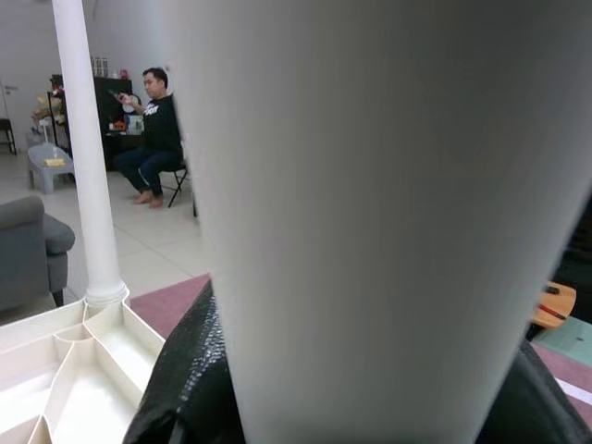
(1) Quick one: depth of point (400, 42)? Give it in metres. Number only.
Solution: 0.033
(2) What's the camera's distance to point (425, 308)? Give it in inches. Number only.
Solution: 1.8
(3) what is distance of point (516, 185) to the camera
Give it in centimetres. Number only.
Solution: 3.9
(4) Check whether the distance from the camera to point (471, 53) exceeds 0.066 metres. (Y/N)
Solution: N.
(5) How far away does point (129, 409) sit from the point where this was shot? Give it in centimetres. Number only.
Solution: 36.9
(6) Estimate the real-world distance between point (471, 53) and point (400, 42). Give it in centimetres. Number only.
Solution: 0.6
